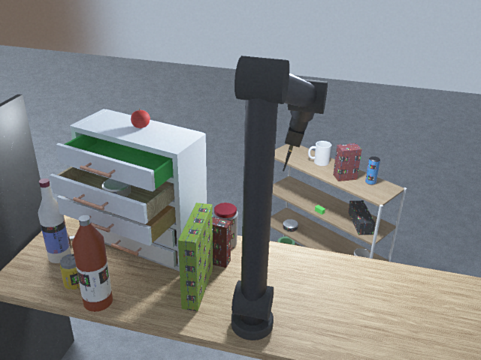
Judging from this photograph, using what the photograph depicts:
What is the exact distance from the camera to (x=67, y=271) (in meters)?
1.53

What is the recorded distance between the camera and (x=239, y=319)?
143.2cm

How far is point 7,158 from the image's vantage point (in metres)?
1.75

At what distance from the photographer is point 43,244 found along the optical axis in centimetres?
176.4

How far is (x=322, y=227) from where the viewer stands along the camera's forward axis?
2.88 metres

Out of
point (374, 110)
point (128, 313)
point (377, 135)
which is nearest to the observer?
point (128, 313)

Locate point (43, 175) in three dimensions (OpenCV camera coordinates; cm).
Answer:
(-149.9, -3.7, 379.8)

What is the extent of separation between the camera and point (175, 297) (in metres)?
1.55

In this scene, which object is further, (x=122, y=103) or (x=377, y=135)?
(x=122, y=103)

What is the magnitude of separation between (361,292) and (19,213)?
1.27m

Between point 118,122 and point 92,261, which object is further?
point 118,122

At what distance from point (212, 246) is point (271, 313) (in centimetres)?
29.9

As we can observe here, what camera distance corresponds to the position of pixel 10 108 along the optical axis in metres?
1.74

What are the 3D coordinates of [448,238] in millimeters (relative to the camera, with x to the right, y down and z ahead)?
(1340, 376, 3210)

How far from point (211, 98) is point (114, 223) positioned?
388.5 centimetres

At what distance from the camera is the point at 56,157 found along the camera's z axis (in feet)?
13.30

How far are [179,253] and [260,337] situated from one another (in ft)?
1.08
